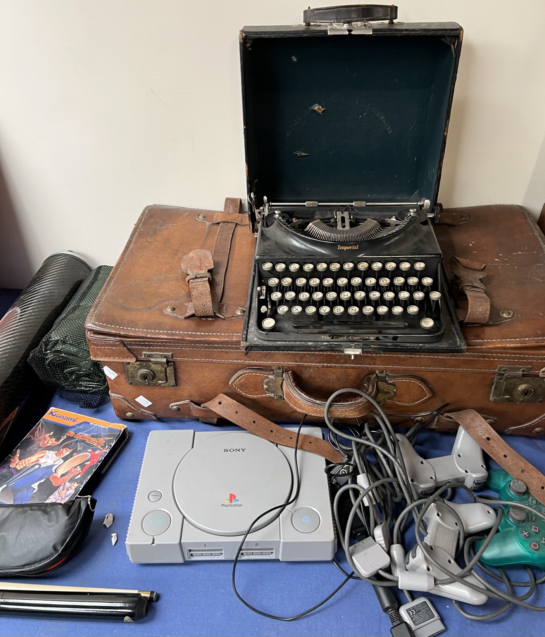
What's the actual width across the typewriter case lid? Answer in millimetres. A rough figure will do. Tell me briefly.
Maybe 303 millimeters.
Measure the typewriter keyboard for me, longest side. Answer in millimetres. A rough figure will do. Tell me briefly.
Somewhere around 255 millimeters.
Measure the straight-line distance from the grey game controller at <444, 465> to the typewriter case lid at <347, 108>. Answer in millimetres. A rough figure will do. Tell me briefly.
It comes to 544 millimeters.
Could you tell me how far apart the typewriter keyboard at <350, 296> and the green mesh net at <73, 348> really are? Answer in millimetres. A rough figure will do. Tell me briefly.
roughly 435 millimeters
